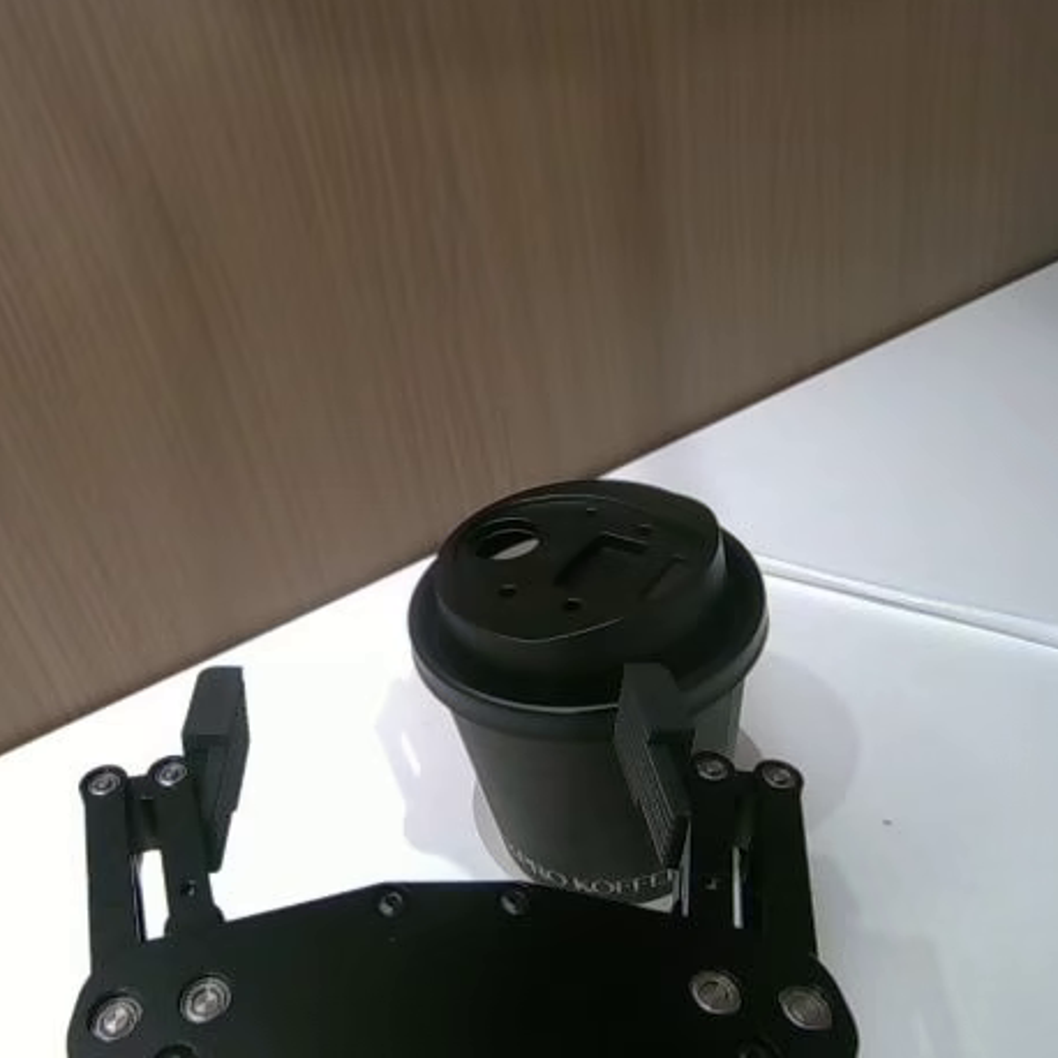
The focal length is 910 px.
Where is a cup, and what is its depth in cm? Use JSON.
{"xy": [569, 747], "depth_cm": 19.5}
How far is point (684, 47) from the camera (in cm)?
40.8
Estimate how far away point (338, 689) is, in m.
0.351
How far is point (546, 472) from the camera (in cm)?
44.2
